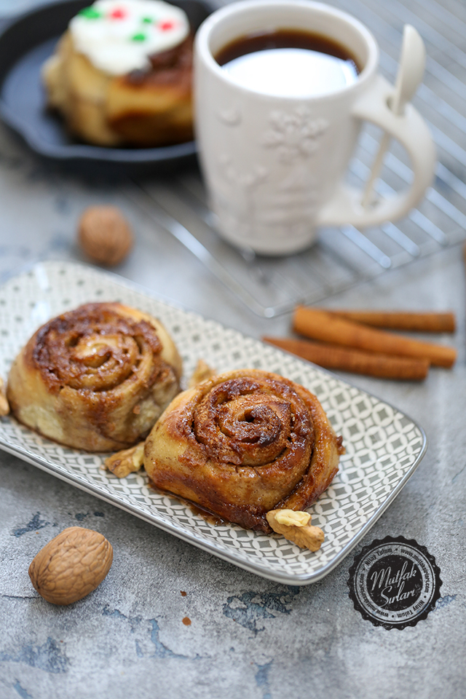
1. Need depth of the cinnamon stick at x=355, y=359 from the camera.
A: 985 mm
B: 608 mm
B
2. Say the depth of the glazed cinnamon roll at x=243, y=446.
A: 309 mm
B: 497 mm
B
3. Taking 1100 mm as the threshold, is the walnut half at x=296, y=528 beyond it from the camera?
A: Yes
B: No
B
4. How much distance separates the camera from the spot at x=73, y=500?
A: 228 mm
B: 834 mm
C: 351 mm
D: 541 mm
D
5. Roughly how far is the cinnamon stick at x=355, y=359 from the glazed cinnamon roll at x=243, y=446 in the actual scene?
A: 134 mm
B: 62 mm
A
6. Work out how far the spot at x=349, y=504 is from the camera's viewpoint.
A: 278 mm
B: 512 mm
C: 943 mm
B
